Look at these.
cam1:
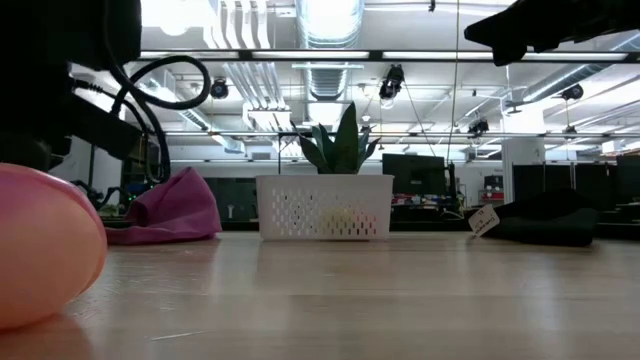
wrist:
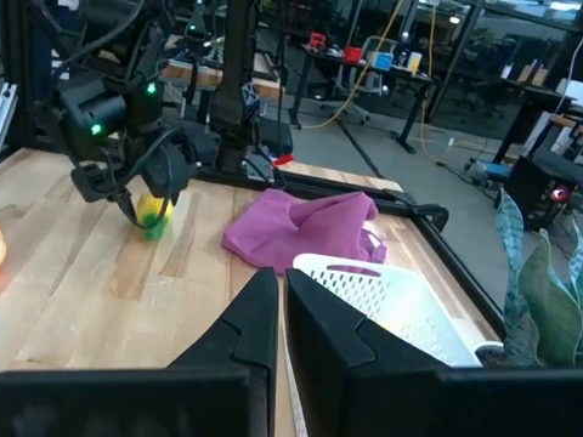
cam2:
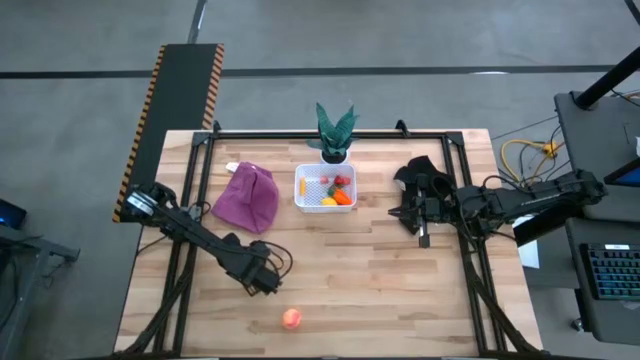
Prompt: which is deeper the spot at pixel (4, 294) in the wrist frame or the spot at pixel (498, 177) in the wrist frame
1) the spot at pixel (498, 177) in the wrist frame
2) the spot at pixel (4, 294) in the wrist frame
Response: 1

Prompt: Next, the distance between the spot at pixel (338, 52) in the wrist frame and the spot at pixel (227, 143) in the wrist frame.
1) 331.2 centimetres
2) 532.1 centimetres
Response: 1

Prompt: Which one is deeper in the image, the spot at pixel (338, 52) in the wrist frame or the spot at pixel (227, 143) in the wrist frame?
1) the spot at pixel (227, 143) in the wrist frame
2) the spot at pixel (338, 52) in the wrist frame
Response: 2

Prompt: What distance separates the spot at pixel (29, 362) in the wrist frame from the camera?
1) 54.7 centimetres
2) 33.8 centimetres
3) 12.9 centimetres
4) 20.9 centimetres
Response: 2

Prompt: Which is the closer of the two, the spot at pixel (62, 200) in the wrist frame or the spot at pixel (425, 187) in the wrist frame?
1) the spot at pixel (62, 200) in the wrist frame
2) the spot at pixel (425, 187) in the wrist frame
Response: 1

